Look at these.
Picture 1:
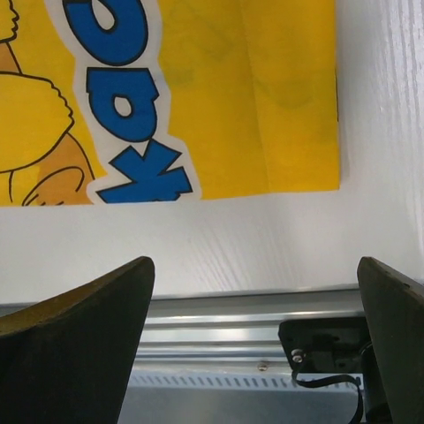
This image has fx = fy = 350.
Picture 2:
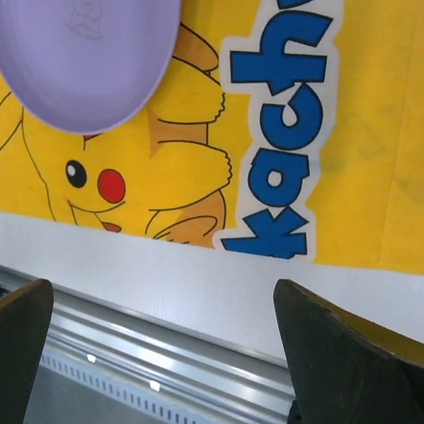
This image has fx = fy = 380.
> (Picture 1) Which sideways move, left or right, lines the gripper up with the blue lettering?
left
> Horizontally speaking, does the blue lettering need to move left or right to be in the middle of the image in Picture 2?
left
